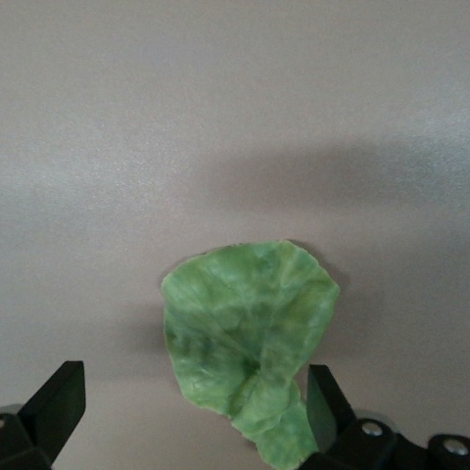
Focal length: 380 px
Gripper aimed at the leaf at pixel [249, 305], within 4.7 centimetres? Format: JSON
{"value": true}
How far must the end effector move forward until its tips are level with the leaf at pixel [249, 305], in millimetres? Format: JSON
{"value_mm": 42}
